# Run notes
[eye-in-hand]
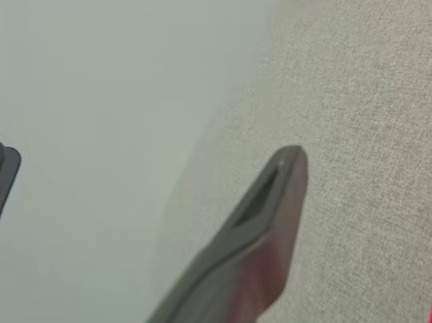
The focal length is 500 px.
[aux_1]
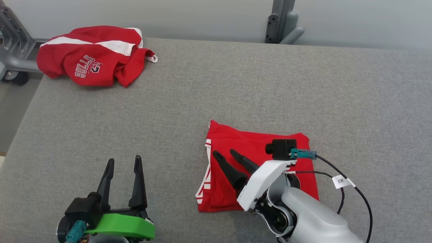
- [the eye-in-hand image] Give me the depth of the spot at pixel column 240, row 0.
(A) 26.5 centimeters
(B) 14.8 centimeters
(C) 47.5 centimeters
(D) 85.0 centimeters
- (D) 85.0 centimeters
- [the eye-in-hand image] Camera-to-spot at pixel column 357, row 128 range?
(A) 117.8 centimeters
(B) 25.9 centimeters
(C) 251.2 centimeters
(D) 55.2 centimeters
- (B) 25.9 centimeters
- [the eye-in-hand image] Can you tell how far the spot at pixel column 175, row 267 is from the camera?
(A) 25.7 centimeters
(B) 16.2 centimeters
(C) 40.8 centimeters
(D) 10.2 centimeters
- (C) 40.8 centimeters
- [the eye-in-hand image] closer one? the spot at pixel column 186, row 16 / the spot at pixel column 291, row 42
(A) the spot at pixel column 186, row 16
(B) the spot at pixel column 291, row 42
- (B) the spot at pixel column 291, row 42
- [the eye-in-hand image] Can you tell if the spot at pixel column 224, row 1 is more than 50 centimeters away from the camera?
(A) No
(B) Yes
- (B) Yes
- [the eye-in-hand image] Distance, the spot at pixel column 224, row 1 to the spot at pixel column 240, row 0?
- 2.7 centimeters.
